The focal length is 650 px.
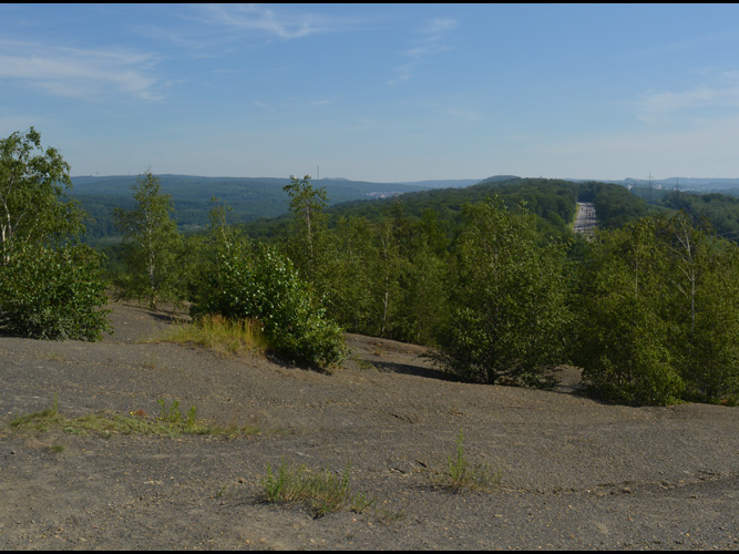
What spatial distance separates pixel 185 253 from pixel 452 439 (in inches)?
989

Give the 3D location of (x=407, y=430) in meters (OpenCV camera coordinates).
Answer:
(0.60, 2.39, 10.11)

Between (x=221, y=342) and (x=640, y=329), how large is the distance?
972 cm

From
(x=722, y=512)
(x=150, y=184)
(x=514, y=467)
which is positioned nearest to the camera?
(x=722, y=512)

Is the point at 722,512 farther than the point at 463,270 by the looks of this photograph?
No

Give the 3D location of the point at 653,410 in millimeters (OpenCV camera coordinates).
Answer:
(6361, 2999, 14110)

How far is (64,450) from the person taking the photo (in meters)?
7.82

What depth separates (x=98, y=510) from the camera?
20.5ft

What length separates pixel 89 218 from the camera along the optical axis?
107 feet

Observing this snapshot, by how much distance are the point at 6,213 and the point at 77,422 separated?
2321 cm

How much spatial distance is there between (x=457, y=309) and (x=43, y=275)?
9.20 m

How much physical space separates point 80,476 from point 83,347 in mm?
6194

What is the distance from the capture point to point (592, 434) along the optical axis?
1060 centimetres

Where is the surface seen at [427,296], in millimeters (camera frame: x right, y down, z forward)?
(3336, 1115, 37194)

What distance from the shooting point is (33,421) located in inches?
337

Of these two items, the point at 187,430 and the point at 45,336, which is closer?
the point at 187,430

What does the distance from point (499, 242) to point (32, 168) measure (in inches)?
870

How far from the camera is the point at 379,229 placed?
45.9 m

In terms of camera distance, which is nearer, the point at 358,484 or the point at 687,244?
the point at 358,484

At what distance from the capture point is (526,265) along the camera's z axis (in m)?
15.9

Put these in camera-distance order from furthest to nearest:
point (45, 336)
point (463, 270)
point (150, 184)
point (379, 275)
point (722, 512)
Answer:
point (379, 275) > point (150, 184) > point (463, 270) > point (45, 336) > point (722, 512)

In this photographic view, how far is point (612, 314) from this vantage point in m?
15.9

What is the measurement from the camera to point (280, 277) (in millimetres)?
14802
